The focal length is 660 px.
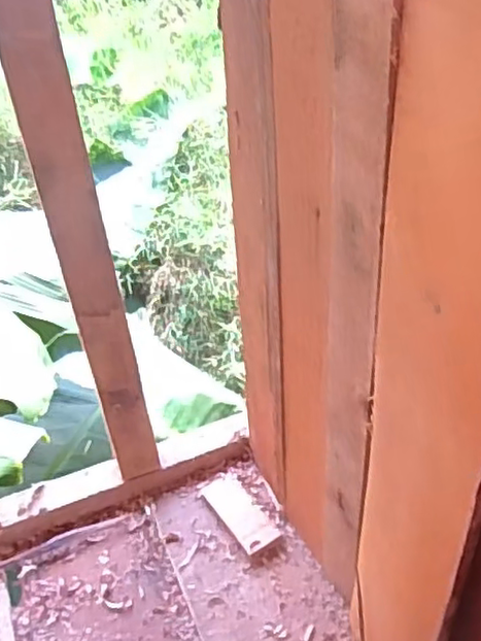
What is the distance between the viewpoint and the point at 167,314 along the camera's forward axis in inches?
107.80

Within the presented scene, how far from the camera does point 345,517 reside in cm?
64.5

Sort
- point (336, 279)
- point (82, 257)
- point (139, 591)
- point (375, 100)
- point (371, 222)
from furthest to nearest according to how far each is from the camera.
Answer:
point (139, 591) → point (82, 257) → point (336, 279) → point (371, 222) → point (375, 100)

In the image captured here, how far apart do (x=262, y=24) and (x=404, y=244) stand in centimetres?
20.7

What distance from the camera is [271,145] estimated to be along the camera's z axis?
1.768ft

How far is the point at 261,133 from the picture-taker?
54.8 cm

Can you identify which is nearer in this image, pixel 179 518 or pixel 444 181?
pixel 444 181

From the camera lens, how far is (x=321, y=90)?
1.426ft

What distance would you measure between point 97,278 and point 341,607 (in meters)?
0.444

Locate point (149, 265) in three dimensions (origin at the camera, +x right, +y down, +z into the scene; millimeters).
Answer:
(-369, -225, 2700)

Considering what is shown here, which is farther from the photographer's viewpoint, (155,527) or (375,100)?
(155,527)

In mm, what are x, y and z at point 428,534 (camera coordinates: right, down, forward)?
(142, 161, 499)

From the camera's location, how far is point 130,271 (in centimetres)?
270.7

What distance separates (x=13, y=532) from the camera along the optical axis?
80.3 cm

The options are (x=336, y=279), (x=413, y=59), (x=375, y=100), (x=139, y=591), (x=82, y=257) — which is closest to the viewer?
(x=413, y=59)

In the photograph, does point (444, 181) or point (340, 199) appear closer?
point (444, 181)

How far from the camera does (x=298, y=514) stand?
2.550 ft

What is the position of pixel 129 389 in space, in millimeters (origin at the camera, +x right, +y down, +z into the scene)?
(-129, 79, 774)

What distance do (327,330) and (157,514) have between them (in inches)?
16.12

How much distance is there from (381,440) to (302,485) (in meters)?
0.232

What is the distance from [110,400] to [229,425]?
0.640ft

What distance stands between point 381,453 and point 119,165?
2.489 m

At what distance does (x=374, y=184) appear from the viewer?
41.2 cm
